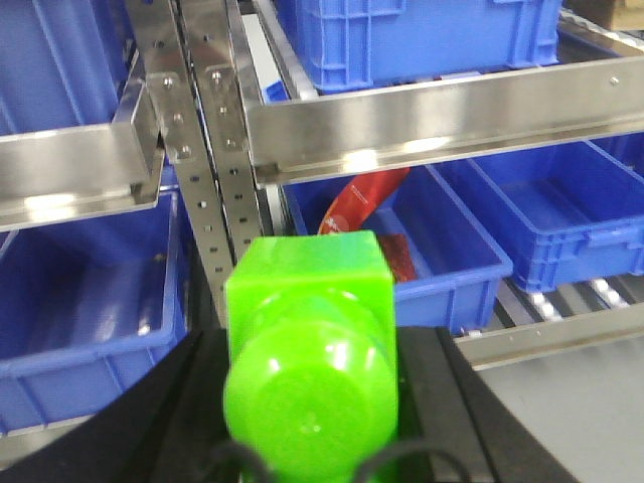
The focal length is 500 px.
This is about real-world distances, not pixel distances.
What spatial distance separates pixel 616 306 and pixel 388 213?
24.33 inches

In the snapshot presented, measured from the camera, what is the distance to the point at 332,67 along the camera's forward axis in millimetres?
627

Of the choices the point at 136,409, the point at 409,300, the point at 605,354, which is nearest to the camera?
the point at 136,409

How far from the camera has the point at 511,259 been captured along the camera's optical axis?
1.228 metres

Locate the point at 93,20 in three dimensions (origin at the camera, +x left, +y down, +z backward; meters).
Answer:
(0.220, -0.203, -0.514)

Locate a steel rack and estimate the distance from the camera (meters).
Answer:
(403, 125), 0.616 meters

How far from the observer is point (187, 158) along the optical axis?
681mm

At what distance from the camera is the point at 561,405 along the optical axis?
3.701 feet

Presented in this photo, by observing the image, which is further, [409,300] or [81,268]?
[81,268]

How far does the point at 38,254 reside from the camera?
1.223 metres

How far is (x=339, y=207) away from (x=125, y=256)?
1.907 feet

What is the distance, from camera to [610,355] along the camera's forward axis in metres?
1.209

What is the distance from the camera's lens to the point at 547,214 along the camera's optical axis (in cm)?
145.3

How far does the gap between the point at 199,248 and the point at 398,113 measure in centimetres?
36.9

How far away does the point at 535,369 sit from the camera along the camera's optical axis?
1184 mm

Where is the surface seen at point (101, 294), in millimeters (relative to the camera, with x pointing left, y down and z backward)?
(519, 186, -1258)

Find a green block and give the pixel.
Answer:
[307, 303]

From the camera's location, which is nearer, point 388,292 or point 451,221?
point 388,292

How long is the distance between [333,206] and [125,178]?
76.2cm
